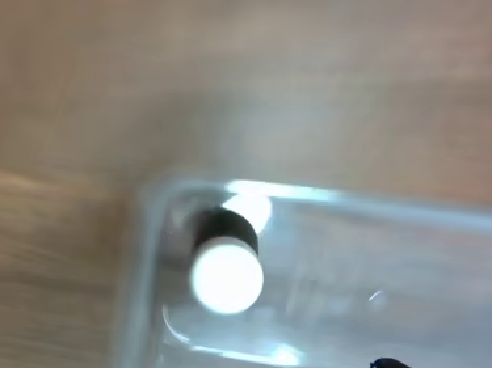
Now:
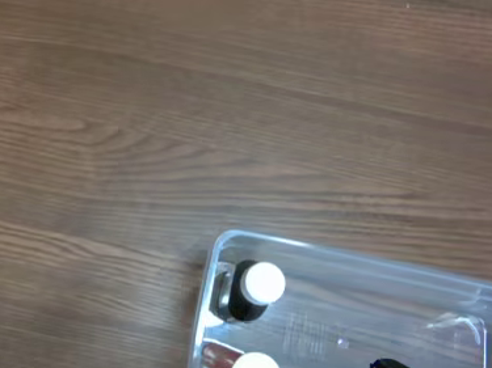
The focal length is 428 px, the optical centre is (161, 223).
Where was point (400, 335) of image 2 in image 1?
[476, 283]
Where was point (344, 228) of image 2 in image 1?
[396, 113]
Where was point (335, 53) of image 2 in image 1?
out of view
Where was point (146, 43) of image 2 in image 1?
out of view
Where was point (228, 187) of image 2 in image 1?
[193, 62]
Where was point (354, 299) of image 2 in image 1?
[403, 231]
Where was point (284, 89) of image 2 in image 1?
out of view
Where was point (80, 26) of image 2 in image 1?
out of view
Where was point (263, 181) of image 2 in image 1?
[252, 42]
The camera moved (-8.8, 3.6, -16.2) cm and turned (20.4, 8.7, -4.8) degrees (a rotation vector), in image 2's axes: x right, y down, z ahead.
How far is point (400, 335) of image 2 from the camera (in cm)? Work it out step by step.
In image 1: (476, 283)
Lens distortion: small
Corrected for the turn = (476, 283) rotated by (-20.4, -8.7, 4.8) degrees = (405, 465)
Parallax in y = 465 - 335 = 130 px
Pixels from centre = 465 - 223 = 242 px
Depth = (focal length * move down - pixels from centre * move ahead) / parallax = (428 * 3.6 - 242 * (-16.2)) / 130 = (1540.8 - (-3920.4)) / 130 = 5461.2 / 130 = 42.0 cm
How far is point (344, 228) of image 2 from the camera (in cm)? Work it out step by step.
In image 1: (396, 113)
Lens distortion: small
Corrected for the turn = (396, 113) rotated by (-20.4, -8.7, 4.8) degrees = (315, 286)
Parallax in y = 286 - 228 = 58 px
Pixels from centre = 286 - 223 = 63 px
Depth = (focal length * move down - pixels from centre * move ahead) / parallax = (428 * 3.6 - 63 * (-16.2)) / 58 = (1540.8 - (-1020.6)) / 58 = 2561.4 / 58 = 44.2 cm
